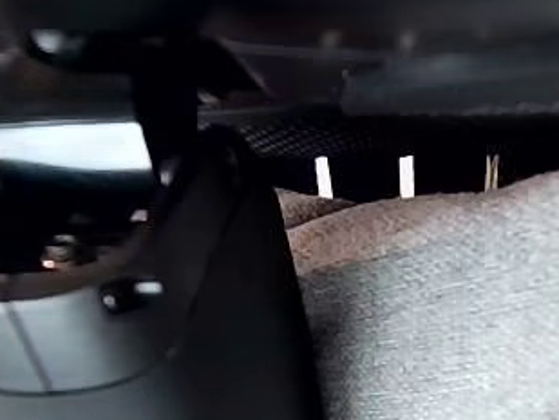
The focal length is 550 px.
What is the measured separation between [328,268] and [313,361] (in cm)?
1.4

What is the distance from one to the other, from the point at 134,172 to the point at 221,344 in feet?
0.064

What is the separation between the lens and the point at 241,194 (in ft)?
0.215

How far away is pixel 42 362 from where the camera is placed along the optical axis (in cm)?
5.5

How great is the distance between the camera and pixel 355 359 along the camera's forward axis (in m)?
0.080

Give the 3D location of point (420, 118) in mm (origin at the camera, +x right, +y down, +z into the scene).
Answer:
(19, -12, 73)

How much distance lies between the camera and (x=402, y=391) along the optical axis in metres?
0.075

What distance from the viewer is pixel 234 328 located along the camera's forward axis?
6.2cm

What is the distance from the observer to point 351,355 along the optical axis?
80mm

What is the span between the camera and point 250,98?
0.073m

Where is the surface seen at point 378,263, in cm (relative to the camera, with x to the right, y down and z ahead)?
(1.5, 0.8, 8.0)

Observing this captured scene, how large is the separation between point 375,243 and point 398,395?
23 millimetres

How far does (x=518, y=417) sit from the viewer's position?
0.067 m

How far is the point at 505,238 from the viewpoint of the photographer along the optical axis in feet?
0.237

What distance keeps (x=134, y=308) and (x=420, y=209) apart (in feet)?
0.149

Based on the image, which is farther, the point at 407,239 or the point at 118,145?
the point at 407,239

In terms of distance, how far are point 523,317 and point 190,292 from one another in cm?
4.4

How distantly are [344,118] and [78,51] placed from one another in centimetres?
3.2

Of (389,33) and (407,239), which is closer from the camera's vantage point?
(389,33)

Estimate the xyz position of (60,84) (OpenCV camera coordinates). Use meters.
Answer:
(-0.020, -0.012, 0.059)
